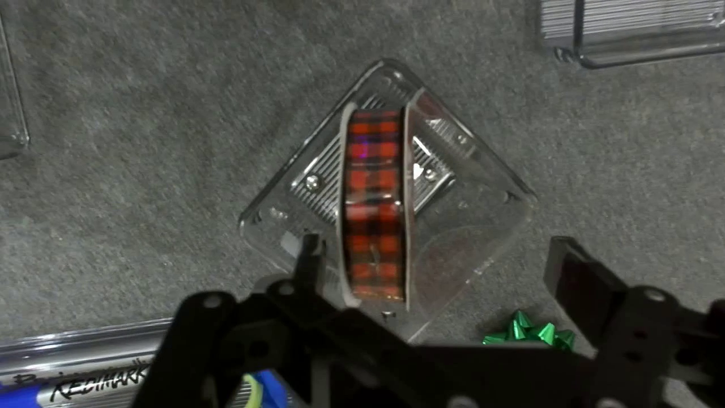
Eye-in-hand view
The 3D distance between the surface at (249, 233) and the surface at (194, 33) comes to 116 millimetres.
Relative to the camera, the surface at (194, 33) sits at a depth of 224 millimetres.
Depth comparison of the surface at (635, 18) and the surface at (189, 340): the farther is the surface at (635, 18).
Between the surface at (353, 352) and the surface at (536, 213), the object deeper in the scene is the surface at (536, 213).
